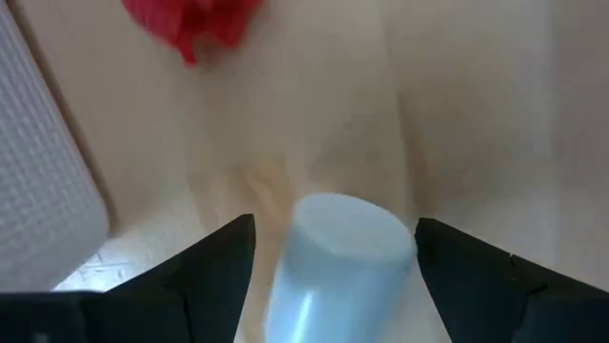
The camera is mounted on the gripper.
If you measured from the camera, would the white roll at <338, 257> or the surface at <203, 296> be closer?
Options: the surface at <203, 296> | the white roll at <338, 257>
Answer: the surface at <203, 296>
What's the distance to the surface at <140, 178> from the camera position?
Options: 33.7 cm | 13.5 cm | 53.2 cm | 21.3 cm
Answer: 13.5 cm
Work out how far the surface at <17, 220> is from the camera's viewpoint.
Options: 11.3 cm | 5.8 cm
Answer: 11.3 cm
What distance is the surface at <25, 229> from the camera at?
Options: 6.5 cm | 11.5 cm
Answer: 11.5 cm
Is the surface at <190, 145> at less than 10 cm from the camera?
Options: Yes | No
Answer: No
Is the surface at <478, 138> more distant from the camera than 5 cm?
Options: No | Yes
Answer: Yes
